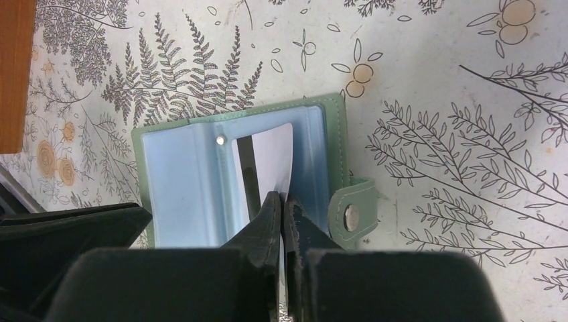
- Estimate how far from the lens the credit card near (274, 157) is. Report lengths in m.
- That's 0.158 metres.
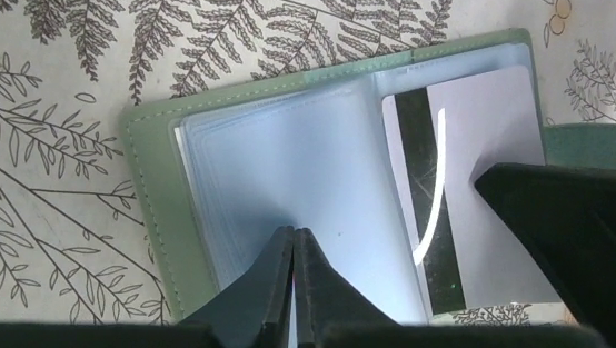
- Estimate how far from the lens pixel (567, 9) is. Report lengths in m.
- That's 0.202 metres.
